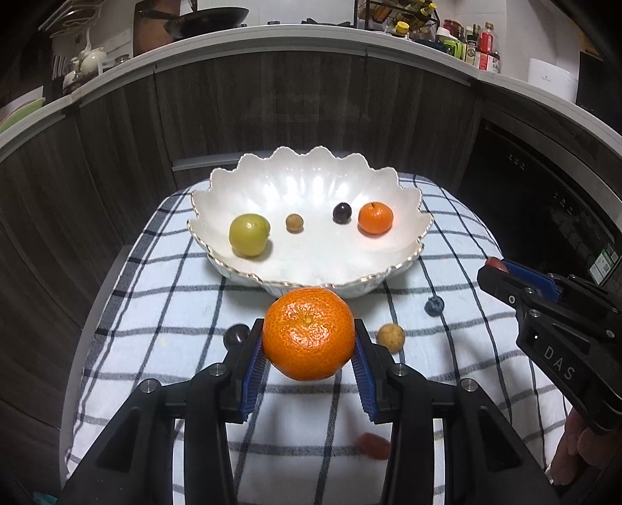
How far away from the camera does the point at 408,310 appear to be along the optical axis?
23.7cm

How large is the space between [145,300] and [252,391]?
22.6 cm

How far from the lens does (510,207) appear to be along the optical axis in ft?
1.556

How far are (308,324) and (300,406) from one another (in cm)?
11.7

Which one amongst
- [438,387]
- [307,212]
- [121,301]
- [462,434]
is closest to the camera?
[462,434]

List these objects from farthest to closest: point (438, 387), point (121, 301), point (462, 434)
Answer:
1. point (121, 301)
2. point (438, 387)
3. point (462, 434)

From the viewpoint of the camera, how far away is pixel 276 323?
96mm

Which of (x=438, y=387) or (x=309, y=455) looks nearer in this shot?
(x=438, y=387)

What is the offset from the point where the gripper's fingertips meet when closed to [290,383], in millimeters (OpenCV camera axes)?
(-15, 64, 53)

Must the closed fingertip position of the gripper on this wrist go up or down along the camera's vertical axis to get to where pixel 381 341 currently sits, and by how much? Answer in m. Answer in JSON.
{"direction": "down", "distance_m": 0.033}

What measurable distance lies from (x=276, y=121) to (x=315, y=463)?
71.7cm

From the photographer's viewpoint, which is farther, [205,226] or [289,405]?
[205,226]

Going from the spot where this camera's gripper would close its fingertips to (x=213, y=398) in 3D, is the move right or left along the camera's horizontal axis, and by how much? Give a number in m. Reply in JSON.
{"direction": "left", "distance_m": 0.028}

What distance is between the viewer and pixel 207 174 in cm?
67.7

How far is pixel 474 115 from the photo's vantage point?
52.1 cm

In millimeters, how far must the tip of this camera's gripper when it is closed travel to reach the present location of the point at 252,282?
89

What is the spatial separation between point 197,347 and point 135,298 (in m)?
0.109

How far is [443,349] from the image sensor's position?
0.203m

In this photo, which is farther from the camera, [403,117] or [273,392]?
[403,117]

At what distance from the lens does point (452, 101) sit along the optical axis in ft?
1.666

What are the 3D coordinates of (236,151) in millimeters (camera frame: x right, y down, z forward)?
(-216, -343, 636)

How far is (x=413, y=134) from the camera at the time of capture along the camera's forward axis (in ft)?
2.003

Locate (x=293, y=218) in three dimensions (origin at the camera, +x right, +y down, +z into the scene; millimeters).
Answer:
(-19, -58, 296)

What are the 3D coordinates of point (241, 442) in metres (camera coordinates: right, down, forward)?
(-0.052, 0.138, 0.143)

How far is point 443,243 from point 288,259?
0.747 ft

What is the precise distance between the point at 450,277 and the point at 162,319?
343mm

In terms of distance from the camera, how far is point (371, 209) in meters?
0.290
